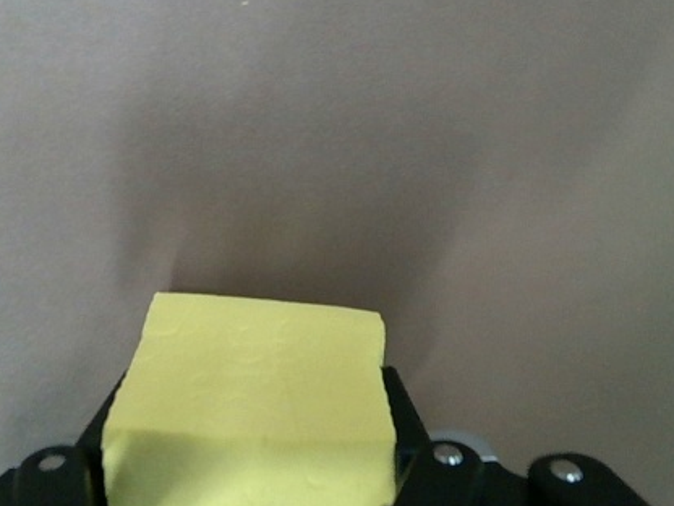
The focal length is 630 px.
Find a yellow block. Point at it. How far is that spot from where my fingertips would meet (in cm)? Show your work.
Where the fingertips would meet: at (261, 393), depth ~ 16.4 cm
Yellow block: at (247, 437), depth ~ 11.1 cm
Ahead = object depth - fingertip depth = 11.1 - 16.4 = -5.3 cm
Right of the fingertips ~ 0.1 cm
Down from the fingertips ~ -1.1 cm
Straight-line distance = sqrt(ahead**2 + right**2 + down**2) = sqrt((-5.3)**2 + 0.1**2 + (-1.1)**2) = 5.4 cm
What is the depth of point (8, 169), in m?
0.164
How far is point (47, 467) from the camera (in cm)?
11.0
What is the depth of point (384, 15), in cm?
17.6
